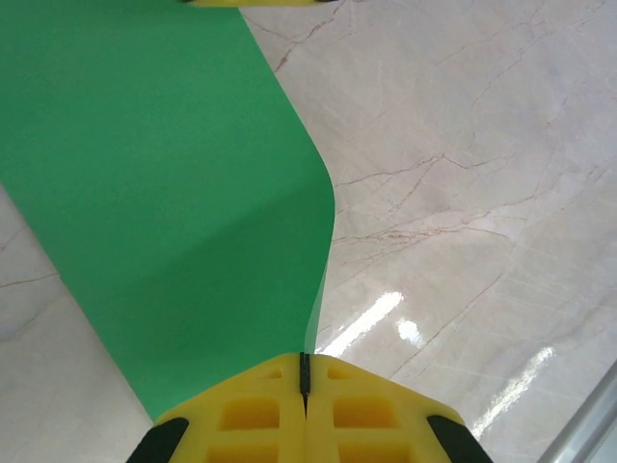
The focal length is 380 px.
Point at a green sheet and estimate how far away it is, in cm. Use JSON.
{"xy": [164, 171], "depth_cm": 14.2}
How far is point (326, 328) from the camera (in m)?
0.16
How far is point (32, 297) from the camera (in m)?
0.13
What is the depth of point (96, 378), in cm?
13.2
